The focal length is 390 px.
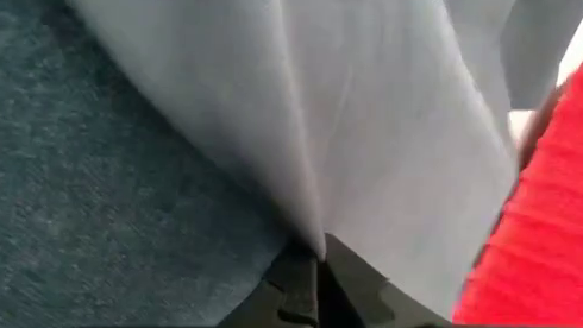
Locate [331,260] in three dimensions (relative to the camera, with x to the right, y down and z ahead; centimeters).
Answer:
(0.9, 2.1, 8.4)

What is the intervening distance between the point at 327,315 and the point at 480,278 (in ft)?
0.919

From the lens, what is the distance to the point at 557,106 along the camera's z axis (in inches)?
13.71

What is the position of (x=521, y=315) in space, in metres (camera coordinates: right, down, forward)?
(0.169, 0.112, 0.285)

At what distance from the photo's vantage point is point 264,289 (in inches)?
2.71

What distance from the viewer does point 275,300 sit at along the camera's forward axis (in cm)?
6.5

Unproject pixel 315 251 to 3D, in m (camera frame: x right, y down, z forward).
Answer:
(0.006, 0.020, 0.090)

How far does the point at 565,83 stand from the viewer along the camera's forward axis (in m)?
0.354

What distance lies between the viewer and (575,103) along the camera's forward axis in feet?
1.118

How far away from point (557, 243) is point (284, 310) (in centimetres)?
31.1

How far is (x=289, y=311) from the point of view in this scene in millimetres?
62

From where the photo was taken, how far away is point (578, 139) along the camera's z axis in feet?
1.067

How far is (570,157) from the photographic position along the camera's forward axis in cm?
32.2

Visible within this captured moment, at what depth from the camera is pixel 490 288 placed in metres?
0.306
